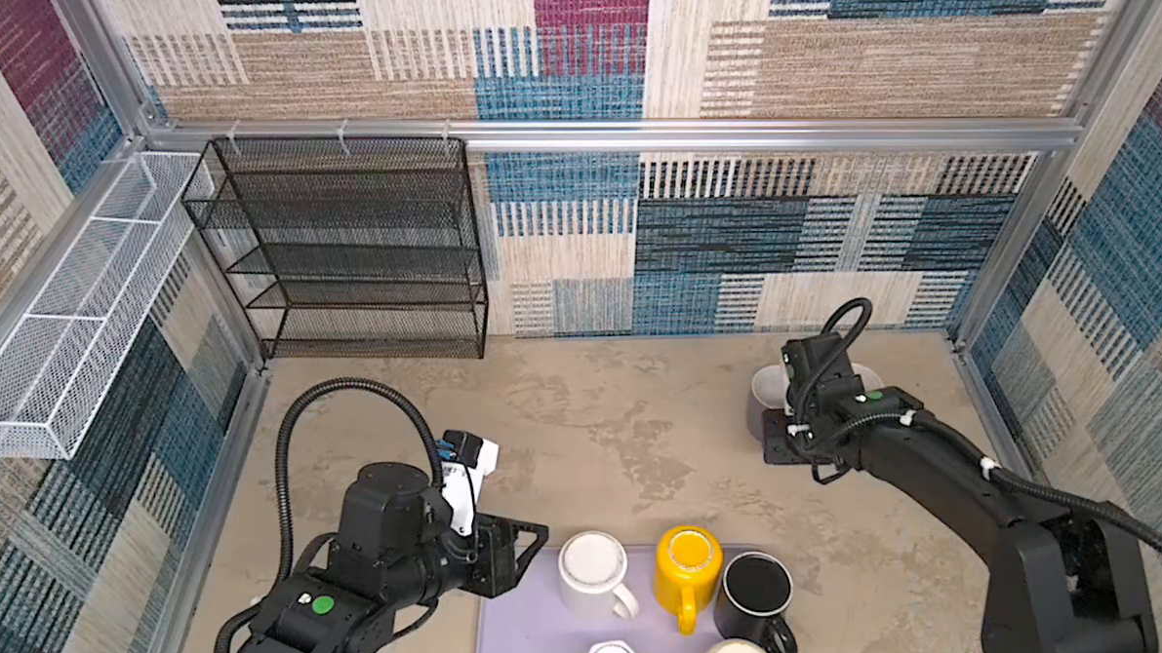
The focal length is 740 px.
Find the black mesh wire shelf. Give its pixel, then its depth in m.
(333, 247), 1.126 m
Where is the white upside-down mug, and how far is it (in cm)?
(591, 567), 88.6 cm
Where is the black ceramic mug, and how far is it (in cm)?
(756, 587), 84.8 cm
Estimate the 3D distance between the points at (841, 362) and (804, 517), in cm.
33.7
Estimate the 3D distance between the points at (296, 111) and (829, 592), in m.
0.923
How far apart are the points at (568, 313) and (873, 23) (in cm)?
59.3
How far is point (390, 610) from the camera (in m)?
0.567
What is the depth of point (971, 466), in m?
0.582
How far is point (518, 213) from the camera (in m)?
1.093
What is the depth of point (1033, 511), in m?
0.527
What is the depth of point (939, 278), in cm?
119.0
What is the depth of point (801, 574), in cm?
96.9
